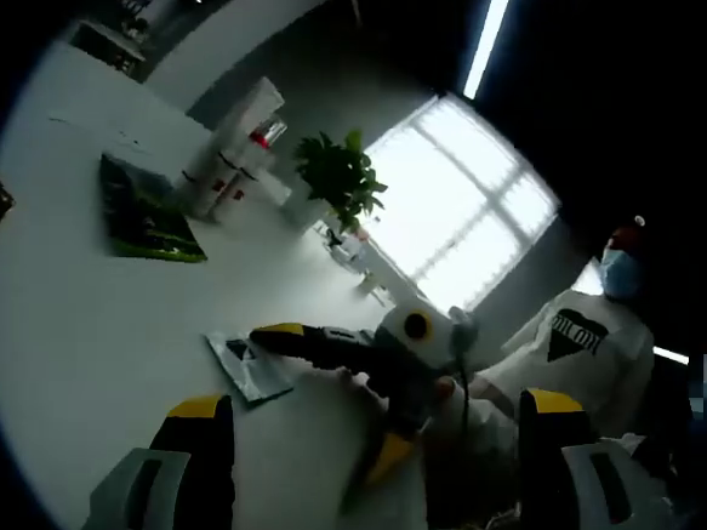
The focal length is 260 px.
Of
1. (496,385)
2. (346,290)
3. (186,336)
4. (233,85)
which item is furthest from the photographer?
(233,85)

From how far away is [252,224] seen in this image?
1.511 ft

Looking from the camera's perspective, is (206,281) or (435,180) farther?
(435,180)

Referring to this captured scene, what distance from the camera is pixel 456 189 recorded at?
2242 millimetres

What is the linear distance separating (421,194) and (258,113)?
7.265 feet

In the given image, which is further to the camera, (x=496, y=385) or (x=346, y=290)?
(x=346, y=290)

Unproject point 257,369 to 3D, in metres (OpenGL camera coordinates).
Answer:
(-0.077, -0.080, -0.181)

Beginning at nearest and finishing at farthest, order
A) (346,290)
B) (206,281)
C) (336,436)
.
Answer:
(336,436) < (206,281) < (346,290)

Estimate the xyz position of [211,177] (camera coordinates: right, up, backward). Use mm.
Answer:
(-167, 104, -258)

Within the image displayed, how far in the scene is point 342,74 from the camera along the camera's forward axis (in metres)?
2.274

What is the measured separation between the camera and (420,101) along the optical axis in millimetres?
2196

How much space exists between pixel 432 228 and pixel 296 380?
225.5 centimetres

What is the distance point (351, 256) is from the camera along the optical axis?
1021 mm

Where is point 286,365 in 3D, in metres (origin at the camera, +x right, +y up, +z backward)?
(-0.063, -0.092, -0.221)

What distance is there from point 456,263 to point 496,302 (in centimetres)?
54.1

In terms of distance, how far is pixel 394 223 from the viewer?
7.665 ft

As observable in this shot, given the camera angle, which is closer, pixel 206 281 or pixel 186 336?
pixel 186 336

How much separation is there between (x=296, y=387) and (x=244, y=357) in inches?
2.24

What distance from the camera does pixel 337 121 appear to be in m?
2.293

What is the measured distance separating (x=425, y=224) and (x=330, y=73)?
6.581ft

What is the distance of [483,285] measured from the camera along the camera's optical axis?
220.8 cm

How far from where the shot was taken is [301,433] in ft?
0.526

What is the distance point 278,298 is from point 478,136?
2.686 meters
